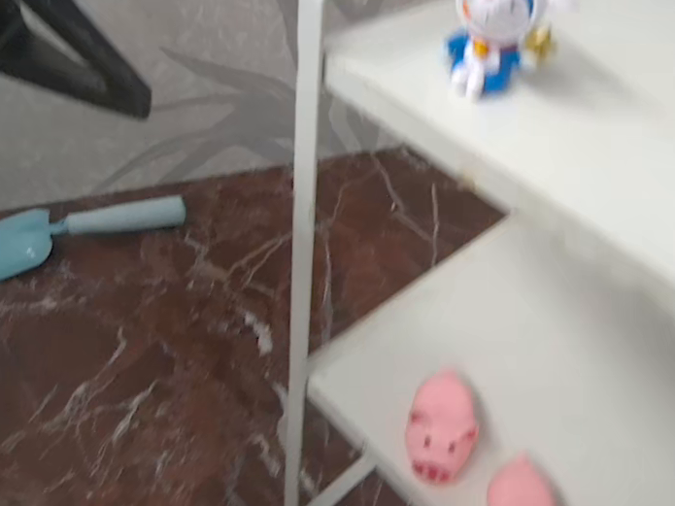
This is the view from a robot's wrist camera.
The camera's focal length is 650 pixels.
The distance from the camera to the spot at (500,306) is 38.5 cm.
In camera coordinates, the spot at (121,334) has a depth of 57.2 cm.
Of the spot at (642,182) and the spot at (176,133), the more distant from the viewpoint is the spot at (176,133).
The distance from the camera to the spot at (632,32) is 26.0 cm.
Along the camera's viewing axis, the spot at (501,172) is 18.6 cm out.
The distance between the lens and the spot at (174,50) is 69.8 cm.
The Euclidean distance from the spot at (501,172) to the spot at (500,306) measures 21.2 cm.
